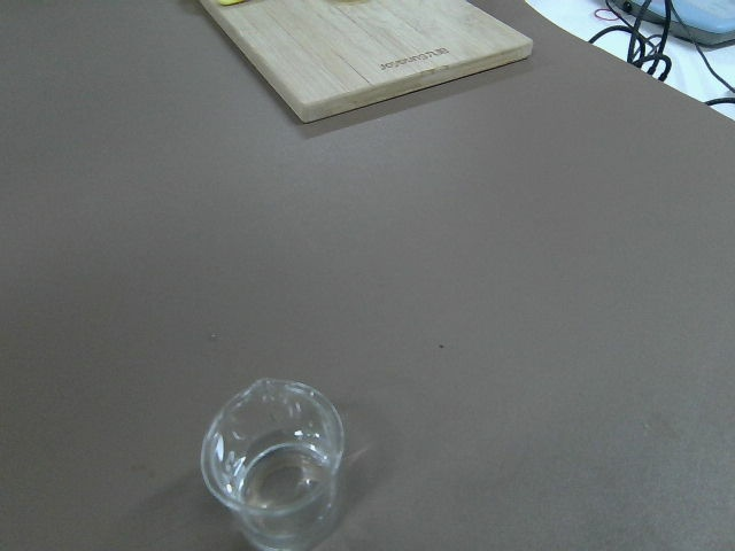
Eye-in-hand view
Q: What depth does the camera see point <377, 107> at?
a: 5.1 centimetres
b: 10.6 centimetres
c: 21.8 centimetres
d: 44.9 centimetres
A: d
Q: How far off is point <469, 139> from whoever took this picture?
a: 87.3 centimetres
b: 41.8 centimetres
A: b
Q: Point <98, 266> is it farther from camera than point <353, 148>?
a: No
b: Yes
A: a
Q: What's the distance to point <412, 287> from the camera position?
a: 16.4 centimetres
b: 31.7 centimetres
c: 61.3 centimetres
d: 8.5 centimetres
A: b
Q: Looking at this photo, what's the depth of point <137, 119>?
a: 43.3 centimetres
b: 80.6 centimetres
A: a
